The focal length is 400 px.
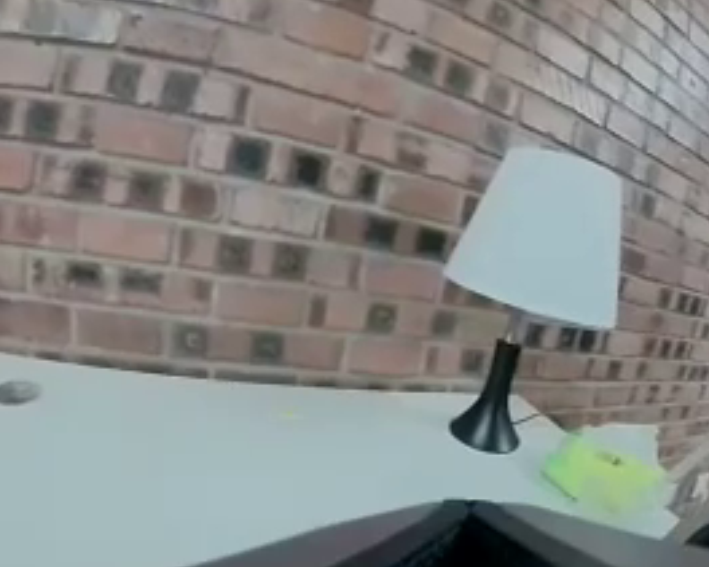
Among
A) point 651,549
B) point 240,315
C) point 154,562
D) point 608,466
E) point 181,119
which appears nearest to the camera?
point 651,549

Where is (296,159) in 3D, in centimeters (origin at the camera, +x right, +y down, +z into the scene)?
(-7.6, -15.6, 51.8)

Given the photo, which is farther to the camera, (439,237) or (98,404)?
(439,237)

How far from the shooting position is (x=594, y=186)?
36.7 centimetres

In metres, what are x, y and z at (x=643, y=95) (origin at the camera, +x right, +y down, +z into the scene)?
(0.532, -0.378, 0.612)

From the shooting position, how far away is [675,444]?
87.3cm

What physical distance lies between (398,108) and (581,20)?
0.382 m

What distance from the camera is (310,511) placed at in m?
0.328

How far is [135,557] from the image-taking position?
0.246m

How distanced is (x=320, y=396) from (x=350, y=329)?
102mm

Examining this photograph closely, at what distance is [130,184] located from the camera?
0.482 m

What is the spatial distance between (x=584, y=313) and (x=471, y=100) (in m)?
0.358

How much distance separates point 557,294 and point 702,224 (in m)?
0.714

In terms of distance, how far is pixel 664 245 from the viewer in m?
0.699

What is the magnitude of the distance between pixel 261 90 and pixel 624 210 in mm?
654

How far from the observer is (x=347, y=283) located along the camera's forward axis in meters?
0.567

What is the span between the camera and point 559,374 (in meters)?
0.695

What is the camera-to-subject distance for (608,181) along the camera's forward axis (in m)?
0.368

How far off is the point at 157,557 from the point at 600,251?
0.476 m

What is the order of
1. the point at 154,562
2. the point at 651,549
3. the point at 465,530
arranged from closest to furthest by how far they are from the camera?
the point at 651,549, the point at 465,530, the point at 154,562

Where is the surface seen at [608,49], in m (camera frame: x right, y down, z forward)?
(0.428, -0.432, 0.576)

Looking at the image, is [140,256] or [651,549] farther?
[140,256]
